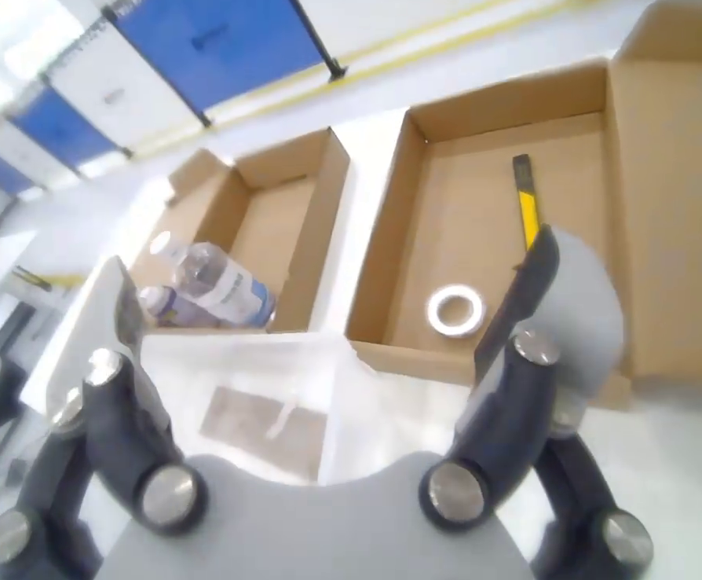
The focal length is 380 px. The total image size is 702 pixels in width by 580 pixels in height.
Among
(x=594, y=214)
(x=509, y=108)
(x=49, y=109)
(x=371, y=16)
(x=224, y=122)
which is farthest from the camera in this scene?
(x=49, y=109)

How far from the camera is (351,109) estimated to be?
6.945 ft

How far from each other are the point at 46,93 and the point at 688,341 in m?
4.58

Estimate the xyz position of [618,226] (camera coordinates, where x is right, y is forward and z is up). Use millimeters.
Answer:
(216, 308, 51)

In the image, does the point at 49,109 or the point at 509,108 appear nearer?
the point at 509,108

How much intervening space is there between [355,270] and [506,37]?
6.364 feet

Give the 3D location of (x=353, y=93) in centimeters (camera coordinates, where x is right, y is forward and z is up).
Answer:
(1.6, 220.7, 121.3)

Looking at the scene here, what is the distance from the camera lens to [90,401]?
3.03 inches

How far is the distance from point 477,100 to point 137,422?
472 millimetres

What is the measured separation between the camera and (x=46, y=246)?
345.6cm

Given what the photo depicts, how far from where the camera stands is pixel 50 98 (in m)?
3.13

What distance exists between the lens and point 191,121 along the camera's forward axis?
311.3 centimetres

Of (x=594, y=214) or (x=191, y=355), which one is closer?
(x=594, y=214)

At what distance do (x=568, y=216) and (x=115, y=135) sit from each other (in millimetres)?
4295

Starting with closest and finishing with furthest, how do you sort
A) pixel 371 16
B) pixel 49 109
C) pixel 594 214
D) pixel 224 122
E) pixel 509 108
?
1. pixel 594 214
2. pixel 509 108
3. pixel 371 16
4. pixel 224 122
5. pixel 49 109

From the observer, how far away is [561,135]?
16.14 inches

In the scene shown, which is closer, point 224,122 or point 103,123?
point 224,122

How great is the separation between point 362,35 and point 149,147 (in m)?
2.42

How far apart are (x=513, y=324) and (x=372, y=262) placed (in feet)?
0.99

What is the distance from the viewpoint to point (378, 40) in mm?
2178

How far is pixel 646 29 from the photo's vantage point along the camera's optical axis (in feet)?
1.04

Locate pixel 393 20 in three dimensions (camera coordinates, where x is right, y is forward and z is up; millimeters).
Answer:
(254, 2052, 1589)

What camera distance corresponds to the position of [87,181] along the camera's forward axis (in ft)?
12.57
